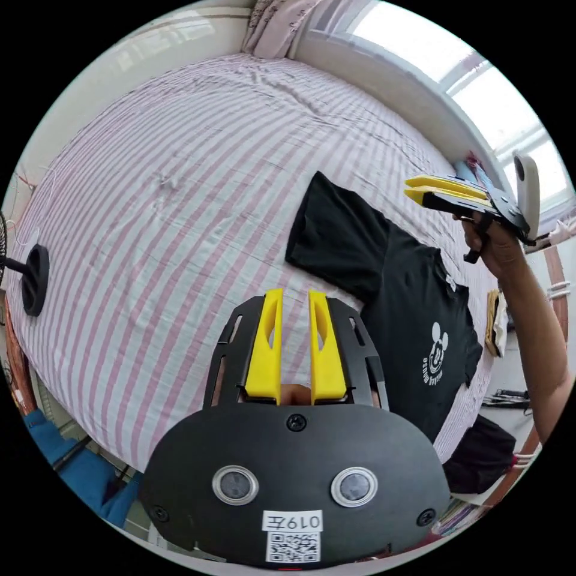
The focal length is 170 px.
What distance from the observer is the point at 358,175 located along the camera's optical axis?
15.96 inches

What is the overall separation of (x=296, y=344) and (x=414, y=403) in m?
0.424

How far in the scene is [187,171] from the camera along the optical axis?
0.270 meters

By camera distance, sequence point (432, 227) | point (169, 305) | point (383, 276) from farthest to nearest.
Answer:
point (432, 227), point (383, 276), point (169, 305)

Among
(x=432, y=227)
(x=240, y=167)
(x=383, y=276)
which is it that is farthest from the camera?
(x=432, y=227)

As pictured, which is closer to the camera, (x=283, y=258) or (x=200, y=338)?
(x=200, y=338)

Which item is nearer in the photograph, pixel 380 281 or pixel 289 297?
pixel 289 297

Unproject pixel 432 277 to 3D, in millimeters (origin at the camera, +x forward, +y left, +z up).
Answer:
(429, -455, 48)

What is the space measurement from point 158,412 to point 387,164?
38.21 inches

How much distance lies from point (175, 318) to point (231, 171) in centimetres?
31.4

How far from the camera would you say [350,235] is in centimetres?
35.5

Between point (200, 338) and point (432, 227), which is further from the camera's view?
point (432, 227)

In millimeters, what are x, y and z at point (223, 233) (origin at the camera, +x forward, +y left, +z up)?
(279, 120, 105)

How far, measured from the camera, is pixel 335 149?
40.2cm

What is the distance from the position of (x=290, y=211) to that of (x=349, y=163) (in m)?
0.295

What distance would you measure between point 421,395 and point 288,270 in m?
0.528

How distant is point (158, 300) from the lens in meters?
0.233

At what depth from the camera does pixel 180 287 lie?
0.809 feet

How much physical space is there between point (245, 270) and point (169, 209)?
201 millimetres

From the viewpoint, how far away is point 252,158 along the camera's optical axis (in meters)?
0.317

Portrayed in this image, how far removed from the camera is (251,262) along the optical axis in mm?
290

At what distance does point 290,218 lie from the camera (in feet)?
1.060

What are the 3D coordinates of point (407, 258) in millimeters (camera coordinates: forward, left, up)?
(409, -330, 97)
